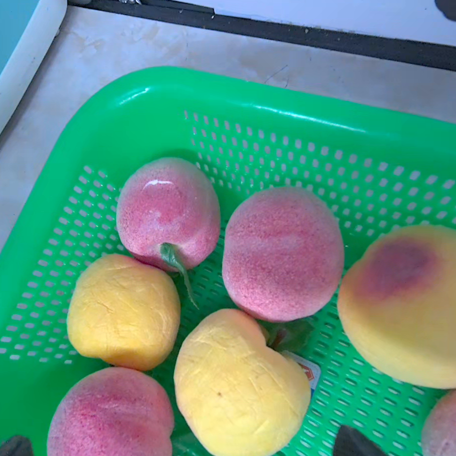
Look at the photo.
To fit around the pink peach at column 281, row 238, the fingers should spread 65 mm.
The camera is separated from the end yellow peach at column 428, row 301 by 155 mm.
